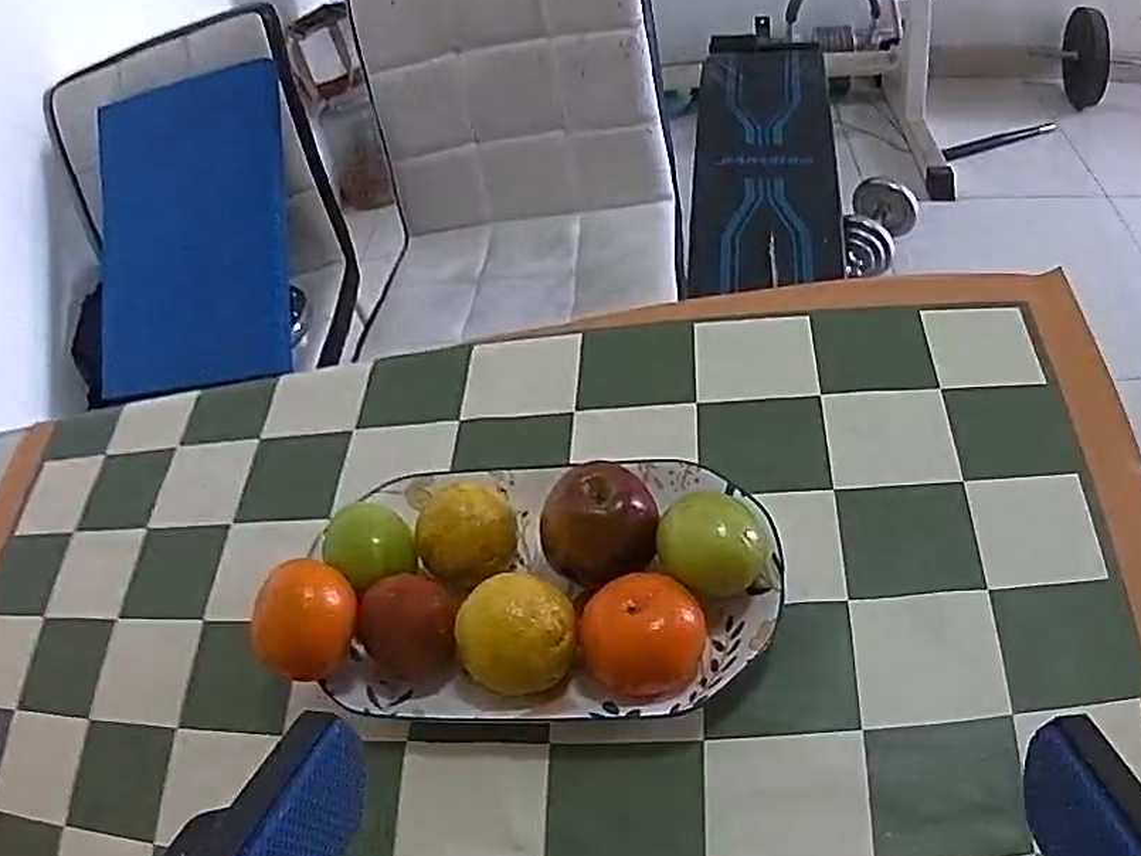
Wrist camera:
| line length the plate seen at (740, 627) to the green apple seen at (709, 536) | 5.2 centimeters |
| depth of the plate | 44.2 centimeters |
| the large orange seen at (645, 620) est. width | 6.1 centimeters |
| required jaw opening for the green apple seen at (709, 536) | 5.4 centimeters |
